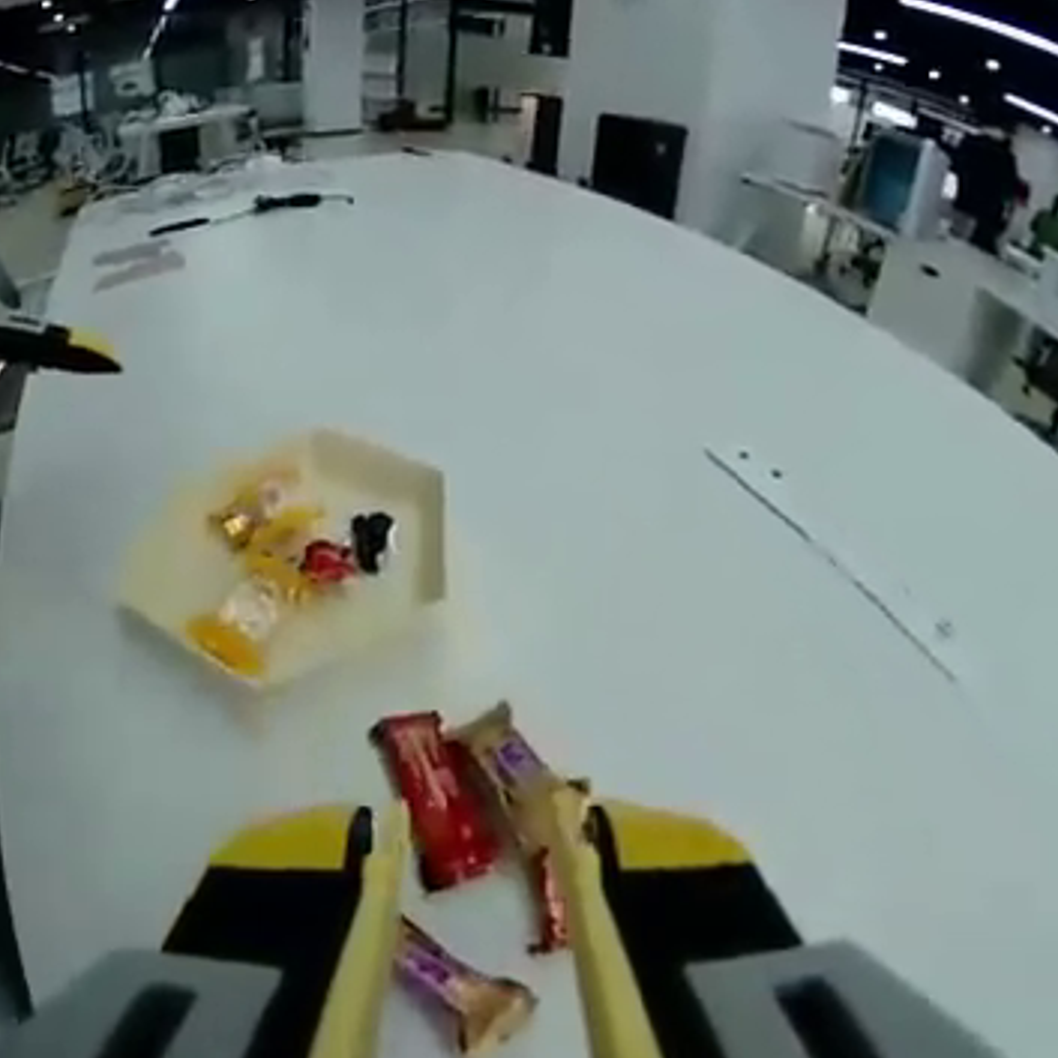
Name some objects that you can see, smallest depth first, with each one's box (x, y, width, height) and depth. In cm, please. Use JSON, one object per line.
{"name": "red candy bar", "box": [528, 848, 41, 108], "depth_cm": 23.1}
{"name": "red candy bar", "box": [369, 713, 129, 177], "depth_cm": 26.1}
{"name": "yellow wrapped candy", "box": [186, 551, 120, 126], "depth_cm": 33.1}
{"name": "red wrapped candy", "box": [300, 539, 60, 48], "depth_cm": 37.0}
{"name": "beige hexagonal tray", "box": [117, 429, 330, 260], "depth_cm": 37.4}
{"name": "yellow wrapped candy", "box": [243, 504, 81, 56], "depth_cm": 38.3}
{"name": "yellow wrapped candy", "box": [210, 465, 90, 86], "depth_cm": 39.7}
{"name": "black wrapped candy", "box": [351, 513, 45, 62], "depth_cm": 40.2}
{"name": "black computer monitor", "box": [590, 114, 99, 105], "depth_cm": 244.5}
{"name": "black computer monitor", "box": [156, 126, 45, 48], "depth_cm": 416.7}
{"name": "gray chair", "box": [6, 132, 42, 57], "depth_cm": 436.0}

